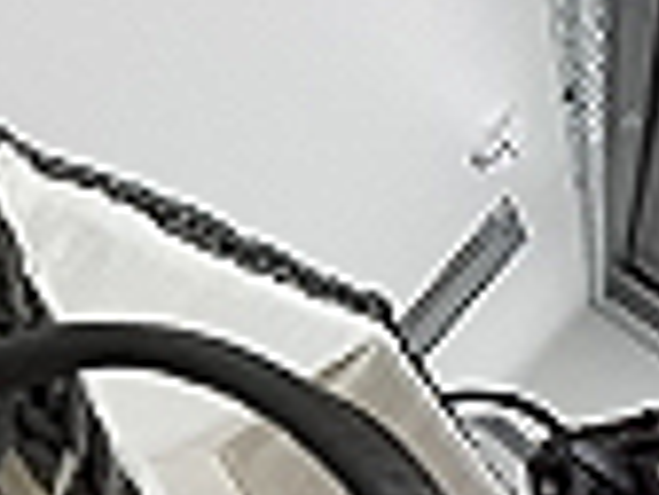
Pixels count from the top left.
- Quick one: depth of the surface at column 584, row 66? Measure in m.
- 1.473 m
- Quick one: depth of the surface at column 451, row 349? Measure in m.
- 2.346 m
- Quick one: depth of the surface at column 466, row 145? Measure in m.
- 1.383 m
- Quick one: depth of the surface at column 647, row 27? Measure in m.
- 1.607 m
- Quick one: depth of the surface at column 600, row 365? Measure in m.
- 3.941 m
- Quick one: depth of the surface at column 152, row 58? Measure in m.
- 0.699 m
